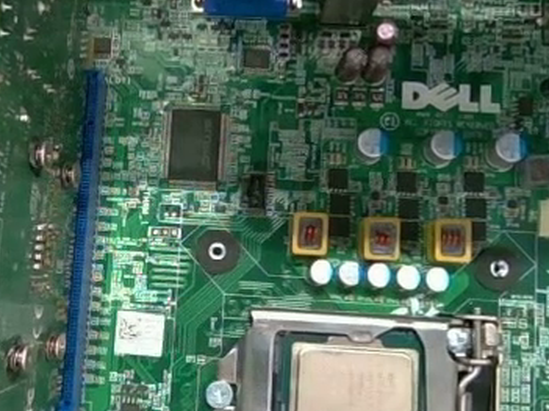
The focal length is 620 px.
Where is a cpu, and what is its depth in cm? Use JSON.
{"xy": [357, 405], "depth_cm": 15.9}
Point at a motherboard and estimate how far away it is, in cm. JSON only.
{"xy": [163, 39], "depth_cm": 17.6}
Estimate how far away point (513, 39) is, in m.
0.17
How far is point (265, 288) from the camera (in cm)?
16.8
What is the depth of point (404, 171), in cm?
16.9
